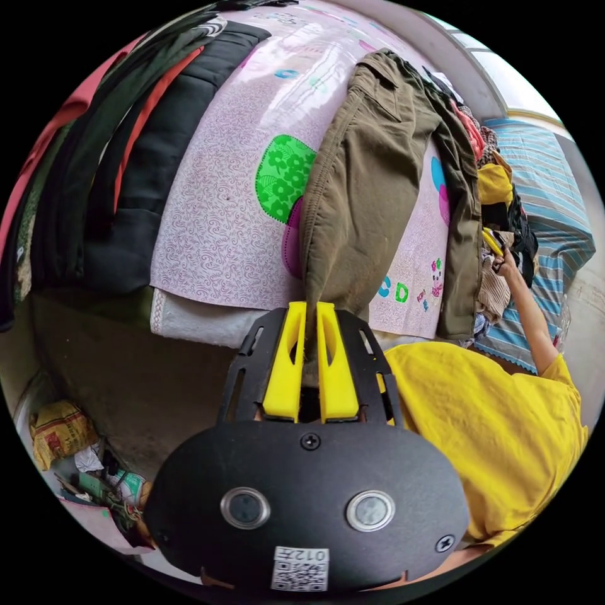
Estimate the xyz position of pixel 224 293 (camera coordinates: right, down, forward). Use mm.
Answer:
(-97, -18, 198)

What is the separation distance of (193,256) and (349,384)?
0.658ft

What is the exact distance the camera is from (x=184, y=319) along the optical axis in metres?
0.198

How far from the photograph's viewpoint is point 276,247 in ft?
0.709

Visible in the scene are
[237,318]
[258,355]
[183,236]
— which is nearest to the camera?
[258,355]

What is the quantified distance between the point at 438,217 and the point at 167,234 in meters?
0.642

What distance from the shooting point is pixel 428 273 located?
424mm

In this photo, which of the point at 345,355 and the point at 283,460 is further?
the point at 345,355

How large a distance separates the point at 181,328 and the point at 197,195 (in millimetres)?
169

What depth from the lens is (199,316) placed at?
0.674ft

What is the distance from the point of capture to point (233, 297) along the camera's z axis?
204mm

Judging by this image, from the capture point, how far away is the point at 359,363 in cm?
8.0

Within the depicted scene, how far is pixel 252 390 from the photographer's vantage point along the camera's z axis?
67mm

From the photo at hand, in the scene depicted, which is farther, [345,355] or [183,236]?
[183,236]

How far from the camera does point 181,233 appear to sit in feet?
0.538

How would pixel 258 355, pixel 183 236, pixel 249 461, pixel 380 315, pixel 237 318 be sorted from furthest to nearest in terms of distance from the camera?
pixel 380 315 → pixel 237 318 → pixel 183 236 → pixel 258 355 → pixel 249 461

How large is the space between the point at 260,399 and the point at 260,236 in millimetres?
189

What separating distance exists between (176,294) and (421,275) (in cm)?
51.8

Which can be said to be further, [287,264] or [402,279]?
[402,279]

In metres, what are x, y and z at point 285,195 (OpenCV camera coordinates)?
(-0.026, -0.146, 0.202)

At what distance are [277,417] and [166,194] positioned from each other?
25.0 centimetres

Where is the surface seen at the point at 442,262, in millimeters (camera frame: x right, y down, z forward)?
(443, -149, 458)

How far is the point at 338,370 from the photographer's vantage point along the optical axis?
7.8cm
